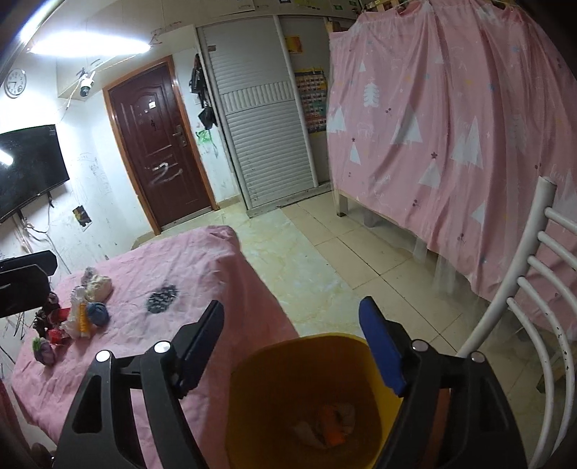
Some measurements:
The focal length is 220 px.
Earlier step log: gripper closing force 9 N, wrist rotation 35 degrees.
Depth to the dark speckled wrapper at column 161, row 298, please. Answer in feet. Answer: Around 0.8 feet.
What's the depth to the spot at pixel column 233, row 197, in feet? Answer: That's 8.6 feet.
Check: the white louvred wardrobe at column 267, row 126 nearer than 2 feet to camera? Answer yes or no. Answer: No
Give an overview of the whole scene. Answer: The photo shows an indoor room with a long cloth-covered table on the left and a round bin on the floor in front of it. A dark door and a slatted white door or wardrobe front stand at the back, with a screen on the left wall. A patterned pink curtain hangs on the right above a tiled floor, and dark gripper fingers reach in from the bottom of the view.
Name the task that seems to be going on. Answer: Probably clearing table items into the bin
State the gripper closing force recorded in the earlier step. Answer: 9 N
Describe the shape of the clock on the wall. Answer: The clock is round.
